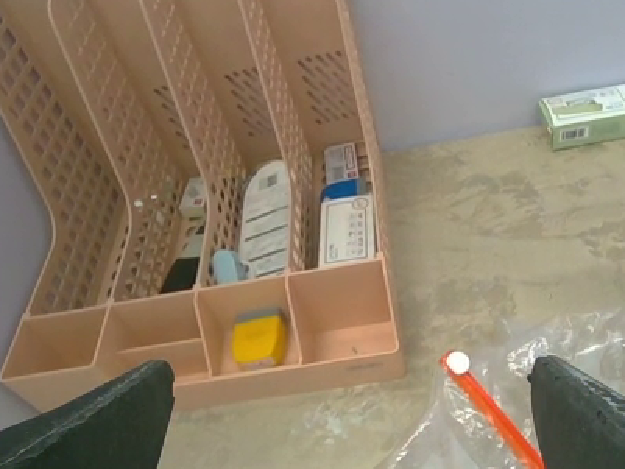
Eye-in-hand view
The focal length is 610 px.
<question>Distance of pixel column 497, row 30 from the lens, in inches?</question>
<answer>24.9 inches</answer>
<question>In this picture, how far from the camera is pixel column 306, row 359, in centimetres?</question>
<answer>52.0 centimetres</answer>
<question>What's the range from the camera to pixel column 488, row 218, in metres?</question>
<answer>0.618 metres</answer>
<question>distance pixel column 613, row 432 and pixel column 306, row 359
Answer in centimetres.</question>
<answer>43.8 centimetres</answer>
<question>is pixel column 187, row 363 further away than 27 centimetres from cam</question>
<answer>yes</answer>
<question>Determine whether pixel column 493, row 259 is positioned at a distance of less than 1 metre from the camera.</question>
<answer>yes</answer>
